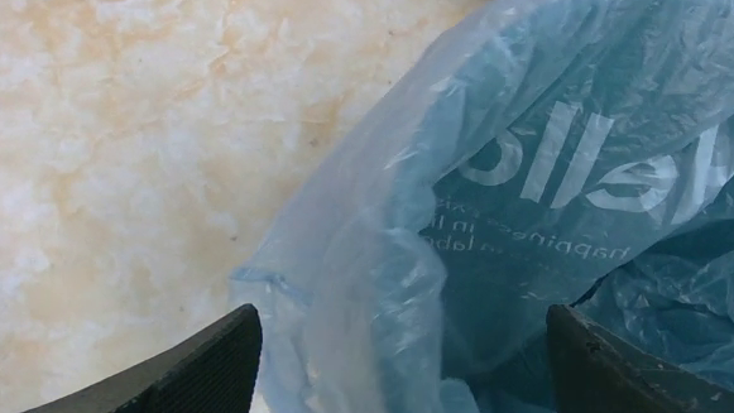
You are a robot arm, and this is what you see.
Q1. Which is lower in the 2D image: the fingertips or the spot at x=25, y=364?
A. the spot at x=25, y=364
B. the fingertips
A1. A.

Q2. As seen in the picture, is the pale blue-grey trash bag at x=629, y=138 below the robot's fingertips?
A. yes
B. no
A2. B.

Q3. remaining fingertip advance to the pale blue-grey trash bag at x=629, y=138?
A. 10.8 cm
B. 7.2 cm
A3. A.

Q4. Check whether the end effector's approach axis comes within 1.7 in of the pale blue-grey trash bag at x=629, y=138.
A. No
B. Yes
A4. A.

